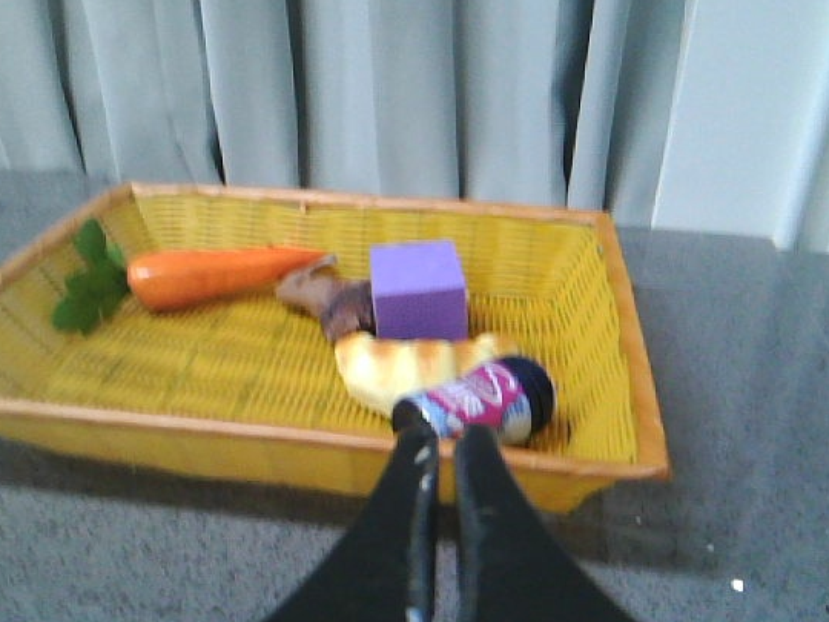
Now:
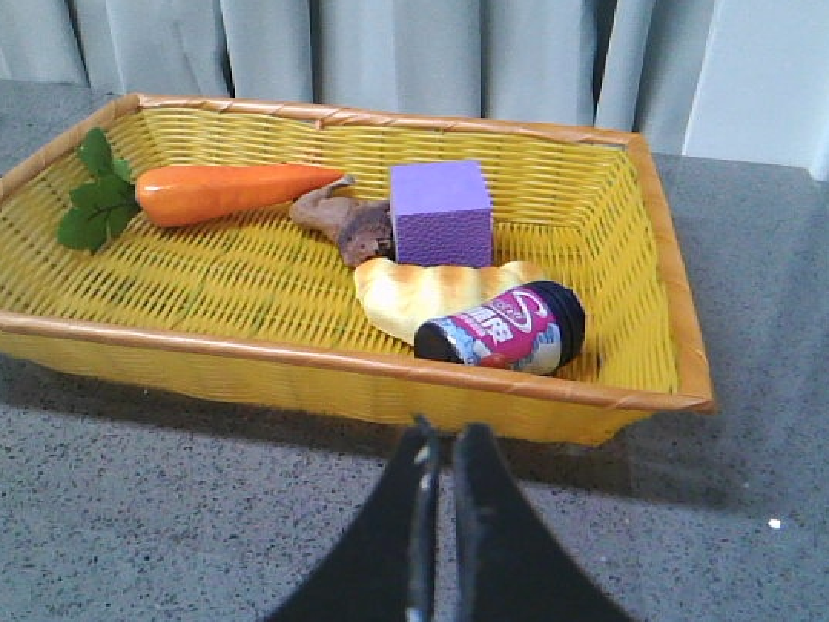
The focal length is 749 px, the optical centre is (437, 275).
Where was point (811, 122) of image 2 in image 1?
[770, 195]
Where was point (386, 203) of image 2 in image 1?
[366, 282]
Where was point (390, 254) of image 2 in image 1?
[371, 329]
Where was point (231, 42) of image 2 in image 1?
[221, 132]
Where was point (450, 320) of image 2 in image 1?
[425, 395]
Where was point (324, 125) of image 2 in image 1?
[308, 209]
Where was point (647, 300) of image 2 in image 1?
[609, 370]
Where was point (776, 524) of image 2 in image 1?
[738, 584]
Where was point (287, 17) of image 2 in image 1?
[275, 108]
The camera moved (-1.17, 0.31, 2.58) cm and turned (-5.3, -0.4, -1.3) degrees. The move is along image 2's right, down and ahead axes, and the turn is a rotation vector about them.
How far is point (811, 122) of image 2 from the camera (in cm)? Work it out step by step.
Match in image 1: (770, 195)
Lens distortion: small
Without the rotation = (770, 195) rotated by (5.3, 0.4, 1.3) degrees = (784, 131)
Parallax in x = 784 - 811 = -27 px
Pixels from centre = 784 - 437 = 347 px
Depth = (focal length * move right - pixels from centre * move ahead) / parallax = (749 * (-1.17) - 347 * 2.58) / (-27) = (-876.33 - 895.26) / (-27) = -1771.59 / (-27) = 65.6 cm
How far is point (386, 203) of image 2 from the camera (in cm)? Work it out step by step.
Match in image 1: (366, 282)
Lens distortion: small
Without the rotation = (366, 282) rotated by (5.3, 0.4, 1.3) degrees = (372, 211)
Parallax in x = 372 - 386 = -14 px
Pixels from centre = 372 - 437 = -65 px
Depth = (focal length * move right - pixels from centre * move ahead) / parallax = (749 * (-1.17) - (-65) * 2.58) / (-14) = (-876.33 - (-167.7)) / (-14) = -708.63 / (-14) = 50.6 cm
